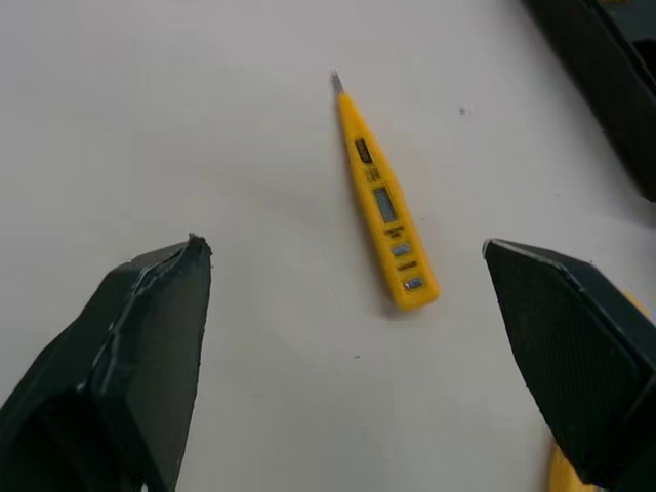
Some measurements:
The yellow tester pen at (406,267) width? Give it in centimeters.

Approximately 1.7 cm.

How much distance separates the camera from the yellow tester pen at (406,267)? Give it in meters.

The depth is 0.154 m.

